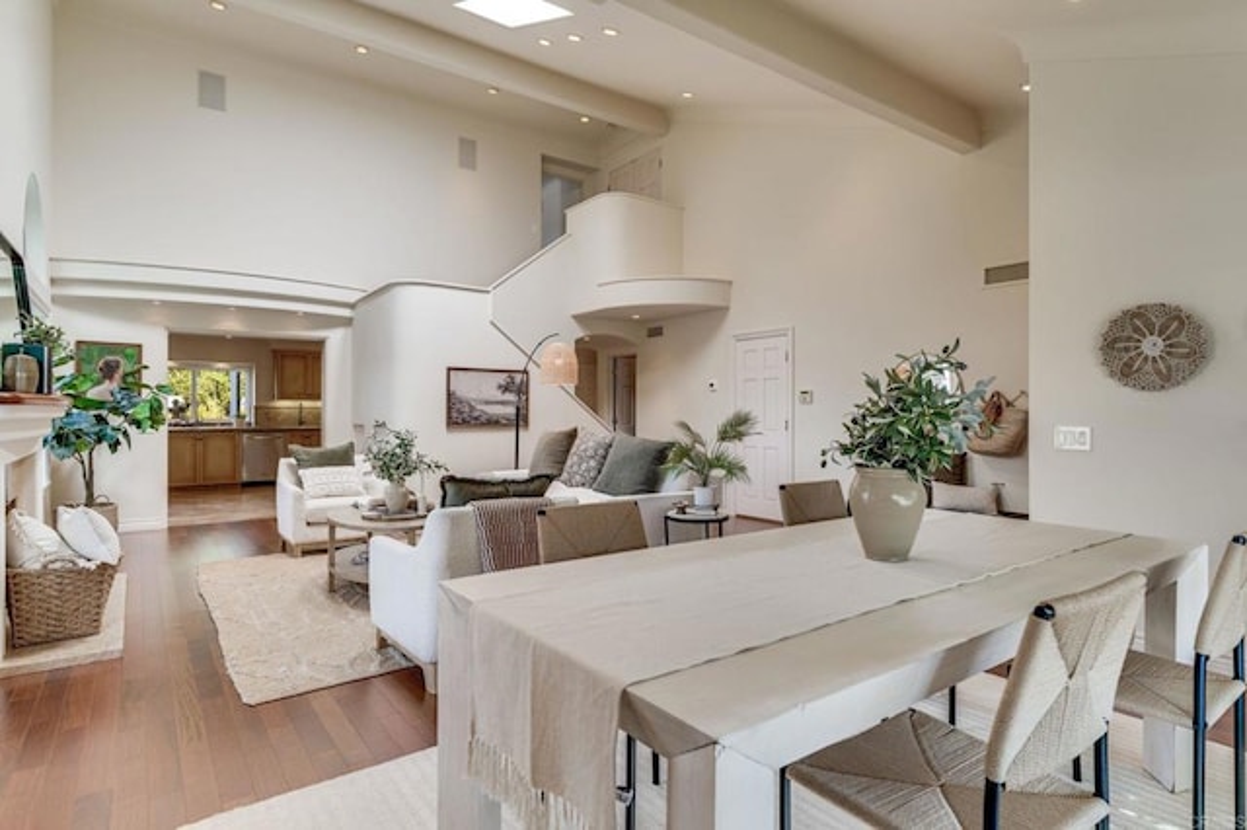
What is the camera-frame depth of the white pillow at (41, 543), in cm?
339.5
